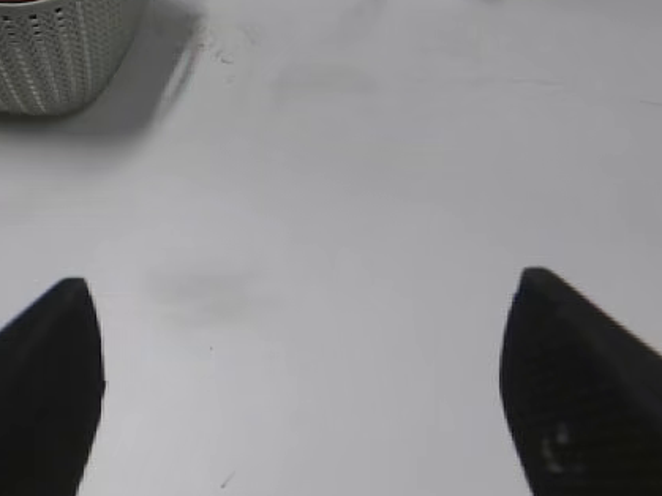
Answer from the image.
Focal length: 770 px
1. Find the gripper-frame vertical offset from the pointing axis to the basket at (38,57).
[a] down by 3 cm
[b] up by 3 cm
[a]
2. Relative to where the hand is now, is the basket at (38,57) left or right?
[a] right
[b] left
[b]
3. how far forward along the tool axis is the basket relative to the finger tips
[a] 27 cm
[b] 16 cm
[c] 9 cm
[a]
